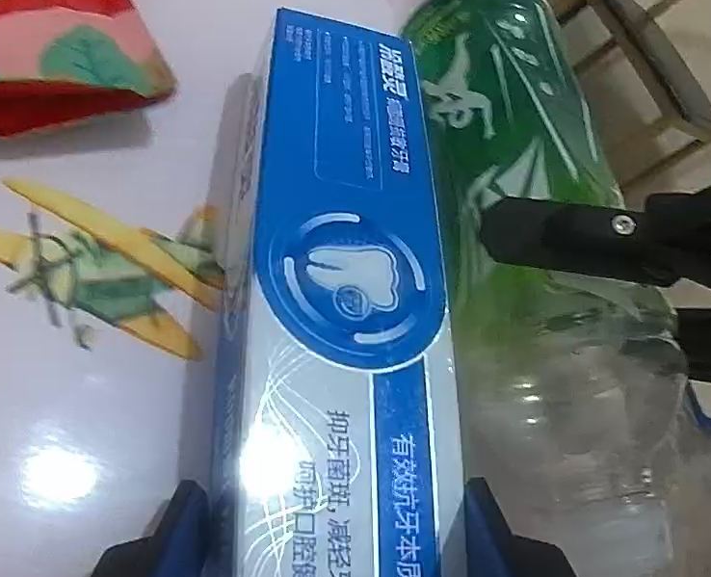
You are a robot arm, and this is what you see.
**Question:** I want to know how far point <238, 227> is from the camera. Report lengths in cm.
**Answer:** 14.6 centimetres

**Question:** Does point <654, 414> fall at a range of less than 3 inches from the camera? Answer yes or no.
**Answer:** No

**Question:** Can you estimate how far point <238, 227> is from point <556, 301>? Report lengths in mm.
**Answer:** 84 millimetres

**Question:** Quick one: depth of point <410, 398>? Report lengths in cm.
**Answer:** 12.2 centimetres

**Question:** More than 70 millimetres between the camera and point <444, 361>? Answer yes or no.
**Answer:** Yes

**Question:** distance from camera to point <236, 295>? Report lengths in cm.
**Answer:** 13.3 centimetres

